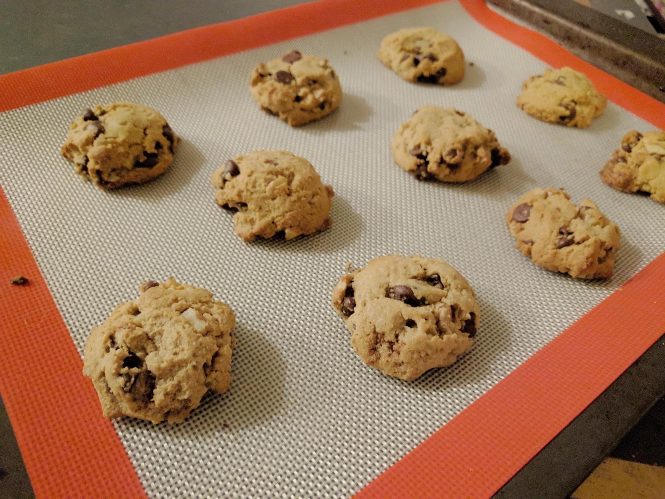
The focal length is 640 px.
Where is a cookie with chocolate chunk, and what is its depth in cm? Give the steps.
Pixel: (161, 353)
Edges: (98, 394), (229, 308)
Size in the image = √((229 - 98)² + (394 - 308)²) = 157 px
Real size ≈ 6.0 cm
Distance = focal length · real size / size in the image = 640 · 6.0 / 157 = 24.5 cm
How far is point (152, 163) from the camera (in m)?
0.322
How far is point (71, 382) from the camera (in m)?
0.246
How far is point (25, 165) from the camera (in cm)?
31.8
